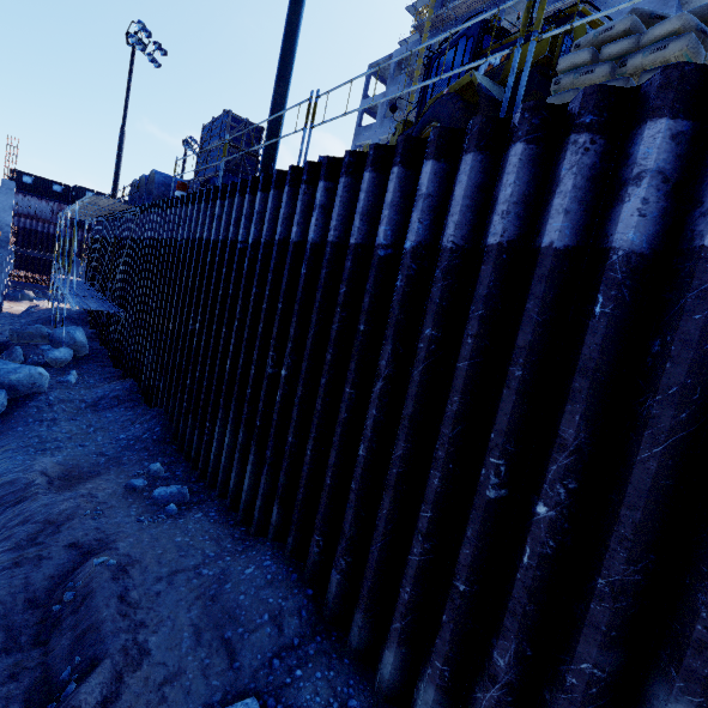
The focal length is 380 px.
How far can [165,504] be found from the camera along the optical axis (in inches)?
275

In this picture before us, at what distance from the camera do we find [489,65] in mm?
7450

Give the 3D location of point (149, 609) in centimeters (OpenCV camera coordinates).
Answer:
(-246, 306, 461)

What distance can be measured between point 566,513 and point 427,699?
7.61 feet

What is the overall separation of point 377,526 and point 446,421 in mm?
1499

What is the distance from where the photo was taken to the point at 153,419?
391 inches

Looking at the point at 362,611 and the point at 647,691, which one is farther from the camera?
the point at 362,611

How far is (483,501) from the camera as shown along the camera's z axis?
3349 millimetres

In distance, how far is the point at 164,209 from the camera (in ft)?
38.6

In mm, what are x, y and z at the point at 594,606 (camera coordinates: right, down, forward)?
(1667, 1746, 2689)

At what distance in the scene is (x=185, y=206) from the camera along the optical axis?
10305 millimetres

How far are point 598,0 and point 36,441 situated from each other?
3833 cm

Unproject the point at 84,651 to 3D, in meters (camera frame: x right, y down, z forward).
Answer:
(-2.92, 3.22, 4.15)

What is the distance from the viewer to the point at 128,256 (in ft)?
50.2

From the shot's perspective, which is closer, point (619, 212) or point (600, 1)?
point (619, 212)

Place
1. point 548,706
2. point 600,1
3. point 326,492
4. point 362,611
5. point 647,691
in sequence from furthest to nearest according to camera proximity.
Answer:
point 600,1 > point 326,492 > point 362,611 > point 548,706 > point 647,691

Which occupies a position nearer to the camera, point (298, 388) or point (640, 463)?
point (640, 463)

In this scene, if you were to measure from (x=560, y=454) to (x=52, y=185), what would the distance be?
62.0m

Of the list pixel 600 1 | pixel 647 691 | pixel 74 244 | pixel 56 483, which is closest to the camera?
pixel 647 691

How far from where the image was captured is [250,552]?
5.56 m

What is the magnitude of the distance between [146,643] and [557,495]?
178 inches

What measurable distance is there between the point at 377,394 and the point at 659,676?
299cm

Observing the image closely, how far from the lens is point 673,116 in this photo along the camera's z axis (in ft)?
8.47
